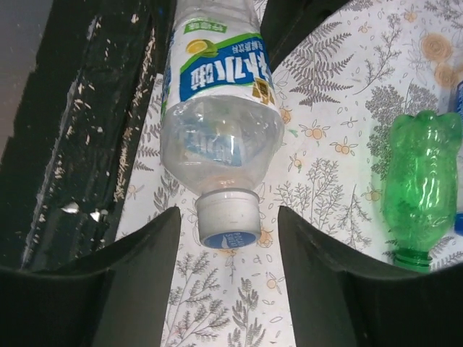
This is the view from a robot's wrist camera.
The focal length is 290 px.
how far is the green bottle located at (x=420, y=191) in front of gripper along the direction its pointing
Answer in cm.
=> Roughly 7.9 centimeters.
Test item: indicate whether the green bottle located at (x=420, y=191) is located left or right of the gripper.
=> Right.
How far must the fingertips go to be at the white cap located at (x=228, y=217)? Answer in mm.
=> roughly 21 millimeters
